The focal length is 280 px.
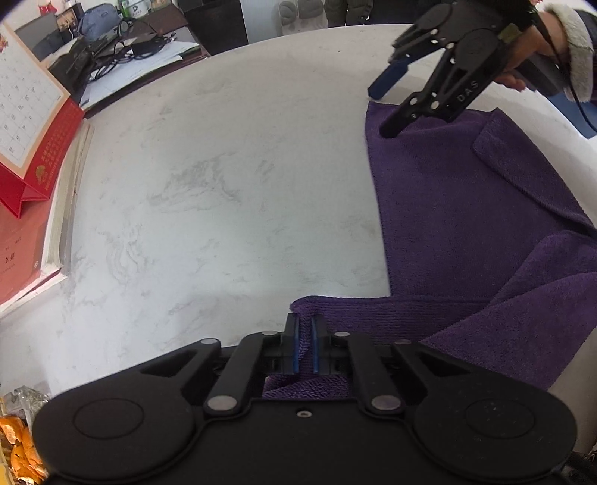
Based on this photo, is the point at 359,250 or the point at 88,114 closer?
the point at 359,250

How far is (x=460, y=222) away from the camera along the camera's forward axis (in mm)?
190

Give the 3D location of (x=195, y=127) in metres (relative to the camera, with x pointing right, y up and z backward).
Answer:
(-0.116, 0.135, -0.262)

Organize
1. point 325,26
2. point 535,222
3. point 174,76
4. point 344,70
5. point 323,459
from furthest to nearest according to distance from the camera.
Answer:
point 325,26, point 174,76, point 344,70, point 535,222, point 323,459

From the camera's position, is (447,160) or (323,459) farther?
(447,160)

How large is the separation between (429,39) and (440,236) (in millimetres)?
189

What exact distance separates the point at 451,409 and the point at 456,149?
9.71 inches

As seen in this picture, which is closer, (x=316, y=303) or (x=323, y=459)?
(x=323, y=459)

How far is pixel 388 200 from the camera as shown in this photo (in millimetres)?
202

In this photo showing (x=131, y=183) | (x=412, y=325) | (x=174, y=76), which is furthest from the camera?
(x=174, y=76)

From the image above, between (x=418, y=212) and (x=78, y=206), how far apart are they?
0.341 m

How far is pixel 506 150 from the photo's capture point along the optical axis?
8.47 inches

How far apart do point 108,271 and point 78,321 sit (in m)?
0.054

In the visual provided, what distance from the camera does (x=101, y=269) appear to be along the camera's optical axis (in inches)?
7.71

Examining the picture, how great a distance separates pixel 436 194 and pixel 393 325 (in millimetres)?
113

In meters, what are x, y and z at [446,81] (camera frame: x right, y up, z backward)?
(0.106, 0.126, -0.156)

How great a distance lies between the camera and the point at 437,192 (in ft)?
0.664

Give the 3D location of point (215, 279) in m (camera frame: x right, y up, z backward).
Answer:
(-0.061, -0.019, -0.186)

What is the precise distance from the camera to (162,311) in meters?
0.178

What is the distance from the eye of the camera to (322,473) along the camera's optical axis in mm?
38

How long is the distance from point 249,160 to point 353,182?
0.092 meters

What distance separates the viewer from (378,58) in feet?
1.023

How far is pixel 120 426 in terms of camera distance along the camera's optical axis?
4.2 centimetres
